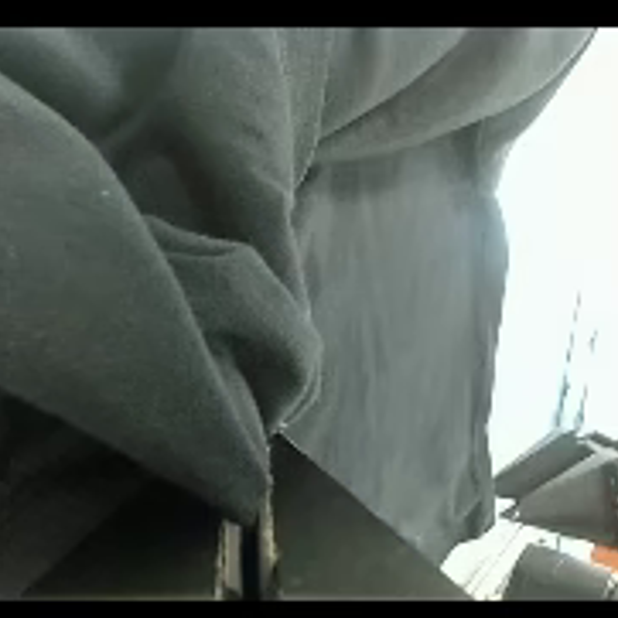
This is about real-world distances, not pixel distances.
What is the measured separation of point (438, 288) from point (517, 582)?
1.128 ft

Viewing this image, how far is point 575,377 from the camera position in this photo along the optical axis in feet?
2.491

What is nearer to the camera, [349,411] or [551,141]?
[349,411]

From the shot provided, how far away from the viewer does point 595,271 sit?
75.2 centimetres

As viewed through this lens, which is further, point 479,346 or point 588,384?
point 588,384

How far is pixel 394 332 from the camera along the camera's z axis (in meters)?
0.406

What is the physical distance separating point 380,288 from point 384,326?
22 mm

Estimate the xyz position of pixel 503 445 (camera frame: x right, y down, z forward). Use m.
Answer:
(0.144, 0.102, 0.618)

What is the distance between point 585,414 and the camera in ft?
2.705

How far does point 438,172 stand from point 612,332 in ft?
1.713

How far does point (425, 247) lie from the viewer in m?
0.413

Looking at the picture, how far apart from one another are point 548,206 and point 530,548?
29.1cm

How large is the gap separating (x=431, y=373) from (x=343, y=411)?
98 millimetres

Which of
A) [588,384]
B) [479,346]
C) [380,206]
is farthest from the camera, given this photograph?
[588,384]

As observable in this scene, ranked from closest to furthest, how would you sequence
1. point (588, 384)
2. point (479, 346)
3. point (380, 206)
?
point (380, 206) < point (479, 346) < point (588, 384)

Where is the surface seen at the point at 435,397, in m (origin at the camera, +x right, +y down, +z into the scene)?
(0.071, 0.050, 0.466)

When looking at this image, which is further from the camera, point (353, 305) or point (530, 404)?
point (530, 404)

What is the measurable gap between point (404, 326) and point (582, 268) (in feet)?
1.141

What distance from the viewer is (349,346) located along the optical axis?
0.369 m

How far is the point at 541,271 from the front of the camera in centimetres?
61.2

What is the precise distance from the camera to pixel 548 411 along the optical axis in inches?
27.76

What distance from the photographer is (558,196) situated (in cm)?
61.7

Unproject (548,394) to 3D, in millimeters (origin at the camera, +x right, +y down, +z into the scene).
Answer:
(199, 71, 696)
